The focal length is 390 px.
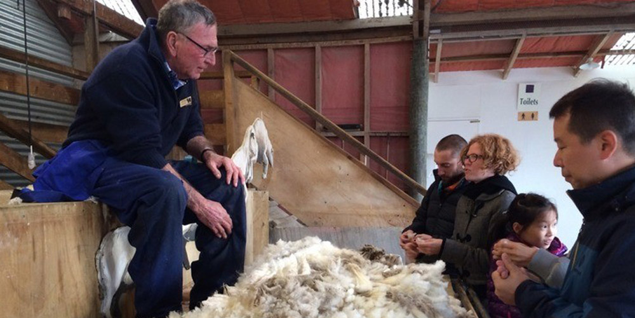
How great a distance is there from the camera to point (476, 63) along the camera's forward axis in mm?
6309

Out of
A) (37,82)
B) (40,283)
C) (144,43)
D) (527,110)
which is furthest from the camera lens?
(527,110)

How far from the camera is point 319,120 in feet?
13.1

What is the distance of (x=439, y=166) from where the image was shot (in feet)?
7.40

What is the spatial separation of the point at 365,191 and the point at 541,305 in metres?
2.83

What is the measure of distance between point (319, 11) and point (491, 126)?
11.0 feet

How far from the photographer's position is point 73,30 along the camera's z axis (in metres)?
5.64

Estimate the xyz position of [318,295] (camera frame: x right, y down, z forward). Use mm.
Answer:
(3, 403, 1155)

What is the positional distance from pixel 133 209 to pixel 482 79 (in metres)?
6.25

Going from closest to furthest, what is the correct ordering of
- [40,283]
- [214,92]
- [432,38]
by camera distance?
[40,283], [214,92], [432,38]

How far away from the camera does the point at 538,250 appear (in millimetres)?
1311

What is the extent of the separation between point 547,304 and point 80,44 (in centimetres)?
663

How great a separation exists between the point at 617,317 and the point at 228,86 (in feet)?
12.2

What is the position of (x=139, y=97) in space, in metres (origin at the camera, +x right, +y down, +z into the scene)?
(-0.68, -0.23, 1.50)

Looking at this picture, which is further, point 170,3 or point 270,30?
point 270,30

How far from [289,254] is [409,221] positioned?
2290 millimetres

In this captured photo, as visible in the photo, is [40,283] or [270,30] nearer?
[40,283]

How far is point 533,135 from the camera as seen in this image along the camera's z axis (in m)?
6.21

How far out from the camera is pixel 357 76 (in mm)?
5492

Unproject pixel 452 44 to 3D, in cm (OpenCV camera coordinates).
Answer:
(198, -167, 572)

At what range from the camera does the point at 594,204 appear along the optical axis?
981mm

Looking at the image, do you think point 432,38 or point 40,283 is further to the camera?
point 432,38

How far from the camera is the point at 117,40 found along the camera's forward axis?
5707mm
